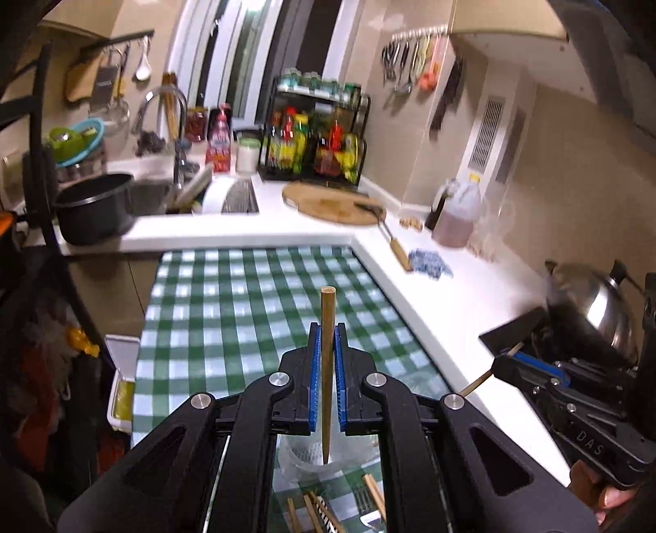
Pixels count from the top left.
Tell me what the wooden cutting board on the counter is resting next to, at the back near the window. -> A black rack of bottles and jars
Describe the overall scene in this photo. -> A kitchen is seen from above a black gripper, whose blue-tipped jaws surround an upright wooden stick. Below them is a green and white checkered cloth with a clear container and some utensils. A white counter curves around it, holding a sink, a rack of bottles, a wooden board and a stove with a metal kettle.
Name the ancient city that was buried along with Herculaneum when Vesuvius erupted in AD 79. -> The city was Pompeii.
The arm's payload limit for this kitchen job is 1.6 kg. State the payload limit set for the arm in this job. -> The payload limit is 1.6 kg.
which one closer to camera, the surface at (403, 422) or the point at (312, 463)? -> The surface at (403, 422)
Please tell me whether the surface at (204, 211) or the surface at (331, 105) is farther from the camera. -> The surface at (331, 105)
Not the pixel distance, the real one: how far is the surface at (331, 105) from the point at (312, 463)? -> 44.2 inches
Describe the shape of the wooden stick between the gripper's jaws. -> It is long, thin and straight.
